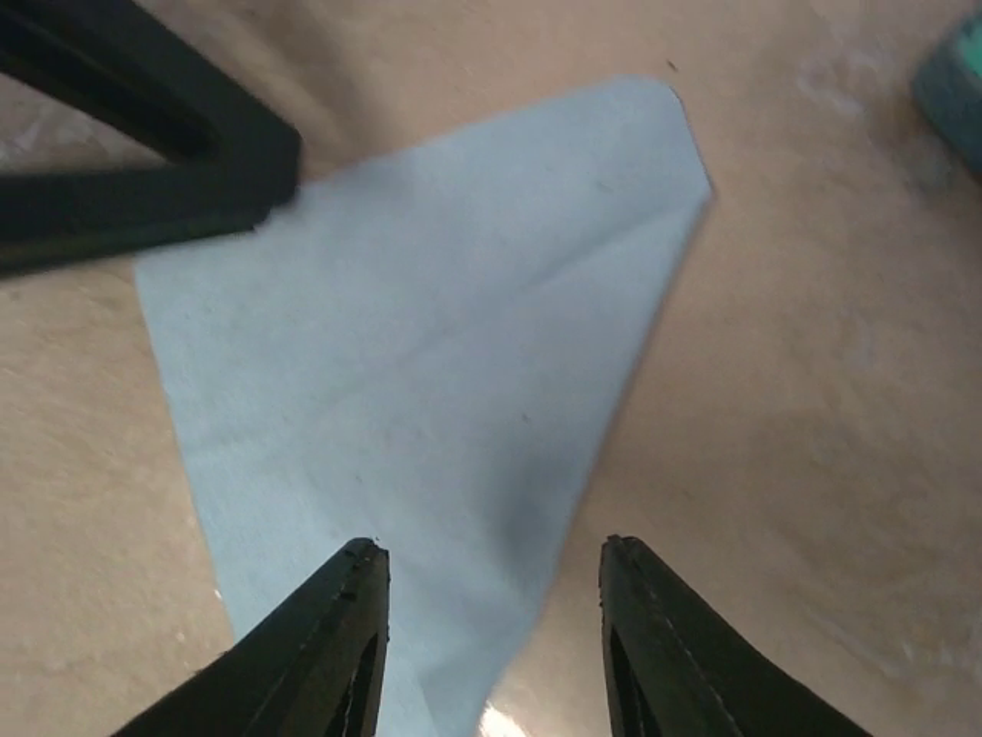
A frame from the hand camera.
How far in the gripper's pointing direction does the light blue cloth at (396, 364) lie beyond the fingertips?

0.053 meters.

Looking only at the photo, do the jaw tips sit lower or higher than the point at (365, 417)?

Lower.

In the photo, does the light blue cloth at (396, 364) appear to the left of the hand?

Yes.

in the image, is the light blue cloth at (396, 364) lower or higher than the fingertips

Higher.

